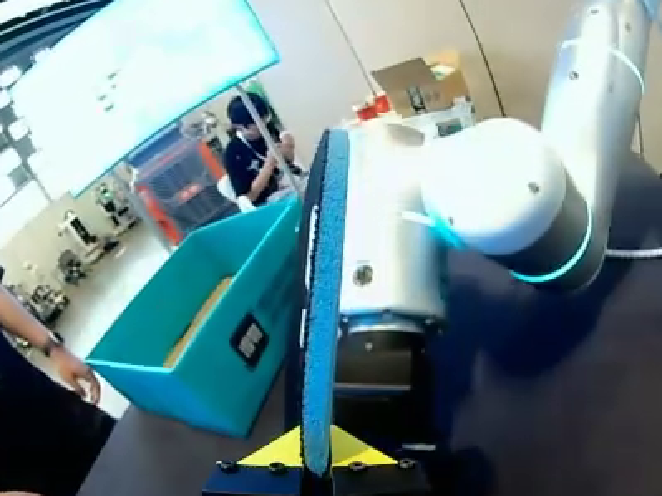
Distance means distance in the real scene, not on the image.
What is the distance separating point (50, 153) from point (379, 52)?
1798 millimetres

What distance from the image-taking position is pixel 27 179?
5.276 meters

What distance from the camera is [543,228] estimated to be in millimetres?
197

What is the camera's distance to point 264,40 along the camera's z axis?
1.225 meters

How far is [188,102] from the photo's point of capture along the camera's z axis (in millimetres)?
1235

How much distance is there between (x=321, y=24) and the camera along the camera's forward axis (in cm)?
190.4

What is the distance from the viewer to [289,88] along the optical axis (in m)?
2.350

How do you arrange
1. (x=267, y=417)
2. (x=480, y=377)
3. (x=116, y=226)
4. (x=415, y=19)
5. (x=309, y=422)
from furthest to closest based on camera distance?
(x=116, y=226)
(x=415, y=19)
(x=267, y=417)
(x=480, y=377)
(x=309, y=422)

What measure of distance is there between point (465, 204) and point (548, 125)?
0.146 meters

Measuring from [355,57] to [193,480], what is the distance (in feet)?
7.289

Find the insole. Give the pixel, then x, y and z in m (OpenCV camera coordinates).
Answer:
(326, 269), at (-0.001, 0.005, 0.088)

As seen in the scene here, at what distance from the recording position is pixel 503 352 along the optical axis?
0.335 m

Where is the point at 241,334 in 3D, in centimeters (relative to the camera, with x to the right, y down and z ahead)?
(-11.1, 10.6, 41.7)

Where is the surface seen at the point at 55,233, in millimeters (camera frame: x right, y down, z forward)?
(-5780, -531, 5760)

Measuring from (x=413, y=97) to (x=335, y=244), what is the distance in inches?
61.65

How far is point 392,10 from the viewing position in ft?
5.386

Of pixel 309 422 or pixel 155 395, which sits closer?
pixel 309 422

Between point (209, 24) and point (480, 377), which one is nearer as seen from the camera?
point (480, 377)
